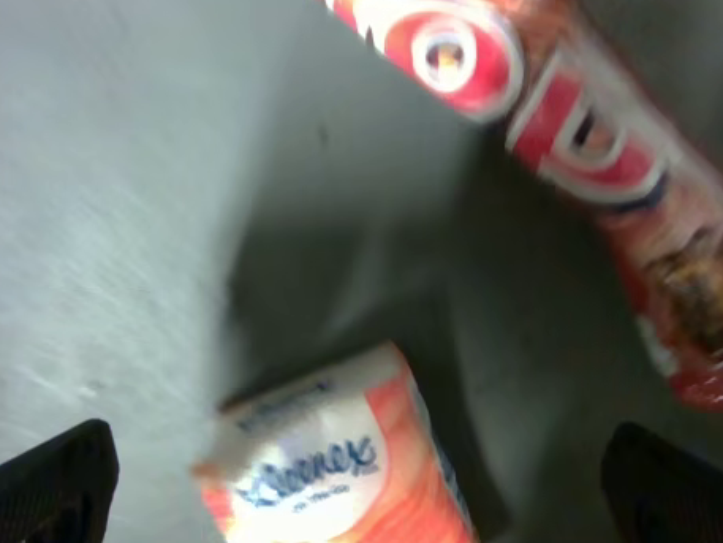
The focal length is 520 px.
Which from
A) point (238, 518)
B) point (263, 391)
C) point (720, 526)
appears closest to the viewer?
point (720, 526)

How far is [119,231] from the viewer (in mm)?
125

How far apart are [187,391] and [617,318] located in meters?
0.119

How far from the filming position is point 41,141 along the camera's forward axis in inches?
4.73

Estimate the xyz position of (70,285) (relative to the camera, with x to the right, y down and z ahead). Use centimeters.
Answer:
(-7.2, 0.4, 12.6)

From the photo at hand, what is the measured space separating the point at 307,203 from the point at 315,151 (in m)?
0.013

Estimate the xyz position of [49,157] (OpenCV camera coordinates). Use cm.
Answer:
(-7.4, -2.7, 12.1)

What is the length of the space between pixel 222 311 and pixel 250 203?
28 millimetres

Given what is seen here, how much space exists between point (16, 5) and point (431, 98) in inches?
3.87

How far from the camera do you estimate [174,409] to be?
0.134 meters

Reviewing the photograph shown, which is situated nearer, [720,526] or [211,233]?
[720,526]

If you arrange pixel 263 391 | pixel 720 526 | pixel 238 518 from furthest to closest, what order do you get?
pixel 263 391, pixel 238 518, pixel 720 526

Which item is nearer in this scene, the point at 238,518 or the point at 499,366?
the point at 238,518

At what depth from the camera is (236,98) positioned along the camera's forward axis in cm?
12.3

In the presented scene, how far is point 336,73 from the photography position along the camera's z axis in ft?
0.408

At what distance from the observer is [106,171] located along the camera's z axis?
12.3 cm

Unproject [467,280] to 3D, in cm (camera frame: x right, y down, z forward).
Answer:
(2.8, 0.3, 13.7)

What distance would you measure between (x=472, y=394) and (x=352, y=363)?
0.038 meters

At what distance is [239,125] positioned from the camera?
0.124 meters

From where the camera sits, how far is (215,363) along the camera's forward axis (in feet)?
0.436

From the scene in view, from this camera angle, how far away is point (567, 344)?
144mm

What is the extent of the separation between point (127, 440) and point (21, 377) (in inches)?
1.21
